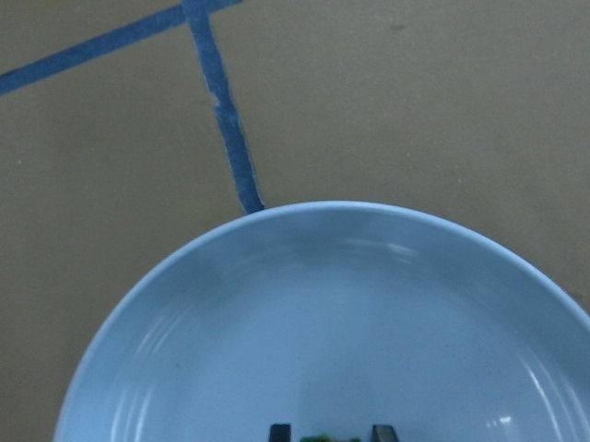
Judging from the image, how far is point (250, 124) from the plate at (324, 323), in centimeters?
8.7 centimeters
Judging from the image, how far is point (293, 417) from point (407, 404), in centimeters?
4.2 centimeters
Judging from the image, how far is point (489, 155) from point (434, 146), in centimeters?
2.1 centimeters
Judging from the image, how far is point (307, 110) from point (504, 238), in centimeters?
9.2 centimeters
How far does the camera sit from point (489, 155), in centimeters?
16.4 centimeters
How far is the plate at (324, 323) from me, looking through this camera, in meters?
0.162 meters
